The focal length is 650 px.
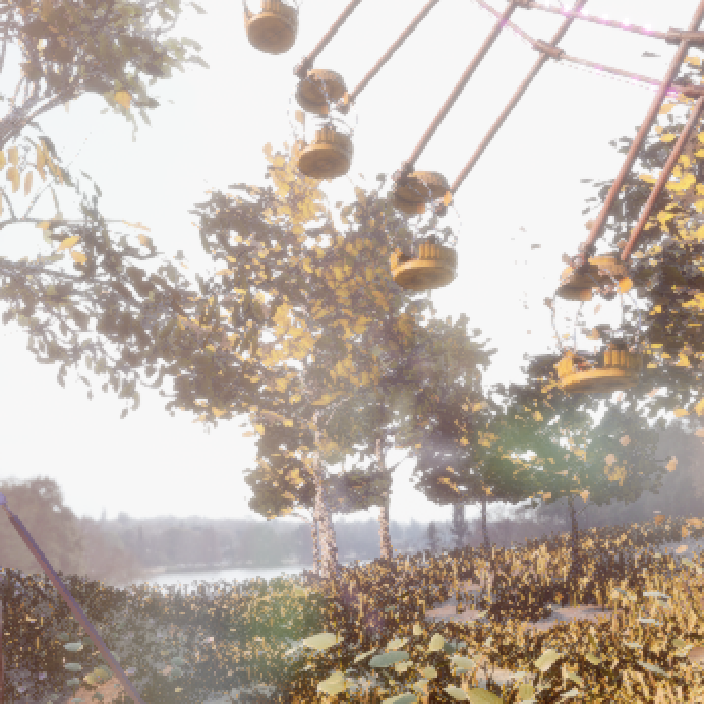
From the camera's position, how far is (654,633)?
18416mm

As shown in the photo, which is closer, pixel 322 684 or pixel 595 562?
pixel 322 684

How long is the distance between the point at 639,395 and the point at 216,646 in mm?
19465

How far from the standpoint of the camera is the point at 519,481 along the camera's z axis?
1308 inches

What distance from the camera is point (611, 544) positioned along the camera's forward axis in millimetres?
42047

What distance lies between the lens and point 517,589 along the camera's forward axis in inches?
1186

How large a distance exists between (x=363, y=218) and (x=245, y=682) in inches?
1380

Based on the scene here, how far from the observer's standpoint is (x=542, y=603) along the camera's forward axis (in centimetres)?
2686

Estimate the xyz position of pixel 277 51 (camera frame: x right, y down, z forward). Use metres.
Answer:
(-2.43, -9.75, 23.92)

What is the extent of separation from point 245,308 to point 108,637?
45.7 ft

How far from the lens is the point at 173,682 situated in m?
18.3

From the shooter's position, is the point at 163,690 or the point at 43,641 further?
the point at 43,641

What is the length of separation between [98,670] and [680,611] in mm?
19038

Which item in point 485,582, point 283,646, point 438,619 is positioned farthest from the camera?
point 485,582

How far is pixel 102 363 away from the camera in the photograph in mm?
38521

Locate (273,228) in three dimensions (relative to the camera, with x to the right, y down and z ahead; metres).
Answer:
(-4.99, -7.48, 44.21)

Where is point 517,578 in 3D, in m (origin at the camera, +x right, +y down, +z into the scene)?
(8.99, 12.40, 33.39)

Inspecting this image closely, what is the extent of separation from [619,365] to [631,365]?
29 centimetres

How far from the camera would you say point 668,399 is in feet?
85.3

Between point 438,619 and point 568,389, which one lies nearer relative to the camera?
point 568,389

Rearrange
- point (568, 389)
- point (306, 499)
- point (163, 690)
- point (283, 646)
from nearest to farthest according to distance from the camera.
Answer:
point (568, 389), point (163, 690), point (283, 646), point (306, 499)

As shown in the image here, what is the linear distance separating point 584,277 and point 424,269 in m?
3.99

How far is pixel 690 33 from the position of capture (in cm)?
1347
